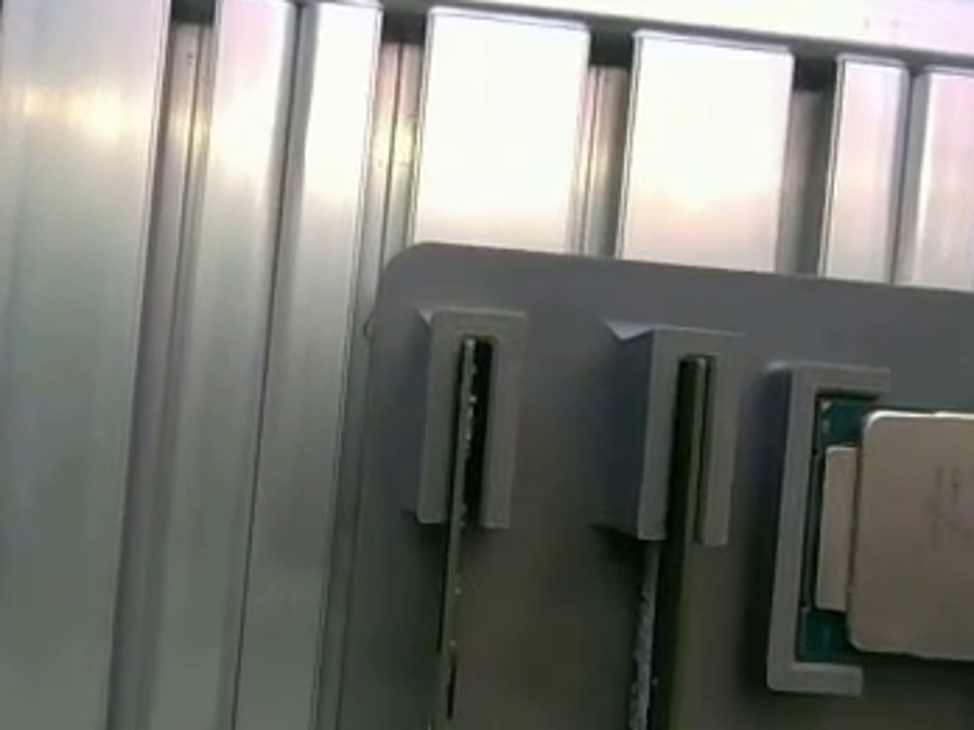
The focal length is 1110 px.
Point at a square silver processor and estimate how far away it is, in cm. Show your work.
Pixel: (958, 566)
Opposite edges: (950, 657), (969, 414)
Size in the image = √((969 - 950)² + (657 - 414)²) = 244 px
Real size ≈ 4.3 cm
Depth = focal length × real size / size in the image = 1110 × 4.3 / 244 = 19.6 cm
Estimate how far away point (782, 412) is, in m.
0.196
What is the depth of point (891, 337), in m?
0.206
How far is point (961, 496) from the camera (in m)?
0.192
